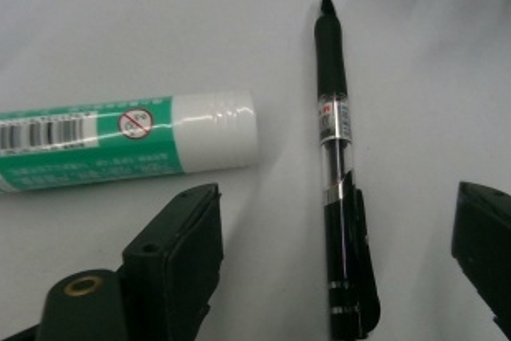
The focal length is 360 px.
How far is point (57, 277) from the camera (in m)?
0.113
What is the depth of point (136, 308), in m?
0.065
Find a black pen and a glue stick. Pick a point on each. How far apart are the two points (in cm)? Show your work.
Black pen: at (353, 297), depth ≈ 10.9 cm
Glue stick: at (93, 143), depth ≈ 10.4 cm
Difference in the image plane ≈ 9.0 cm
Depth difference = 10.9 − 10.4 = 0.5 cm
Straight-line distance = √(difference in the image plane² + depth difference²) = √(9.0² + 0.5²) = 9.0 cm
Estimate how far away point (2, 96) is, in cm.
13.3
